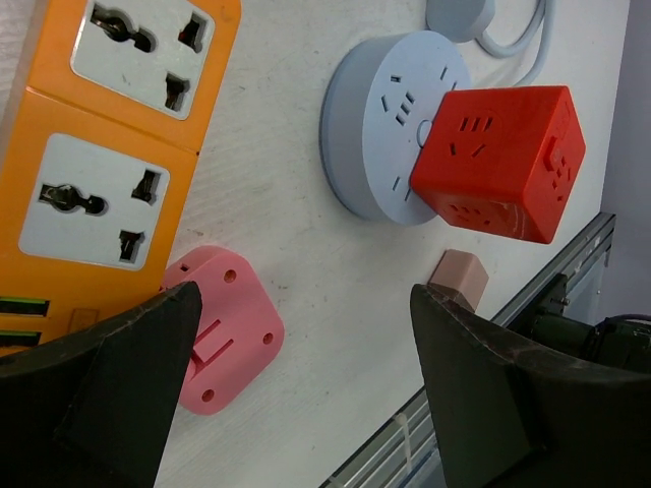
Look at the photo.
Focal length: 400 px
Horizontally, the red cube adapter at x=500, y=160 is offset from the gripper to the right.
